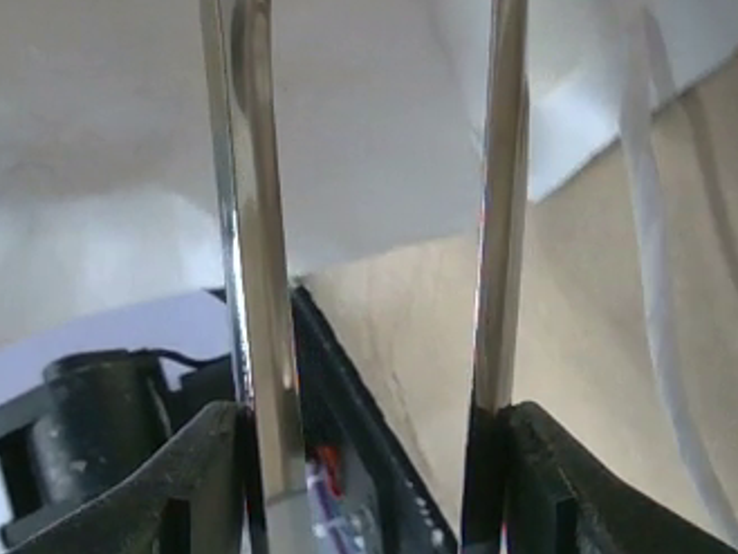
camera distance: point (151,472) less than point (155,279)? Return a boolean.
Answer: True
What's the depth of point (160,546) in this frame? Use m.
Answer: About 0.090 metres
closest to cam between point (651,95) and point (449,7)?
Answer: Point (651,95)
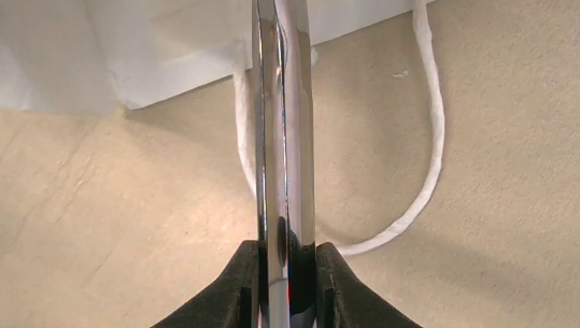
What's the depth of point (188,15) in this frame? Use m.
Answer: About 0.205 metres
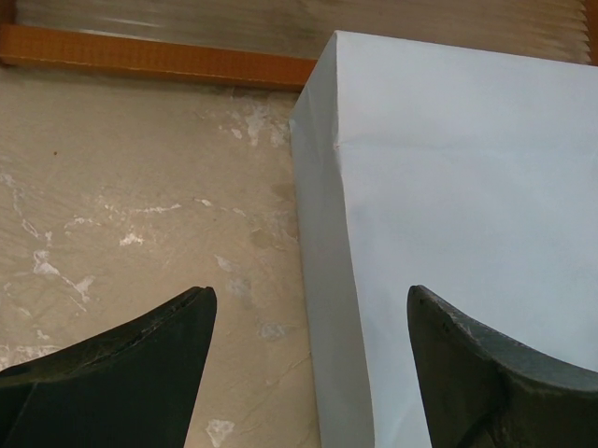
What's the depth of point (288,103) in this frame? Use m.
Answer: About 0.293 metres
